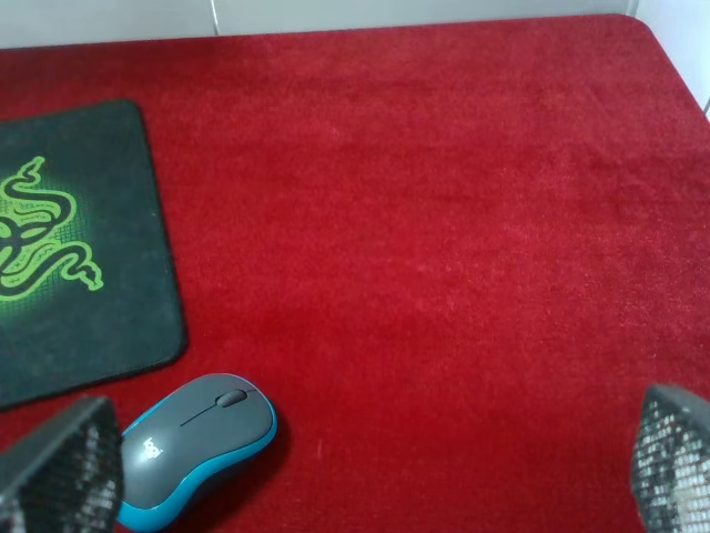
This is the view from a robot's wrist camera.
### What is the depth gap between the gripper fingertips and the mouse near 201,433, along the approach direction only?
roughly 19.3 centimetres

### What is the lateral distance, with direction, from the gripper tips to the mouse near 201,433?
7.7 centimetres left

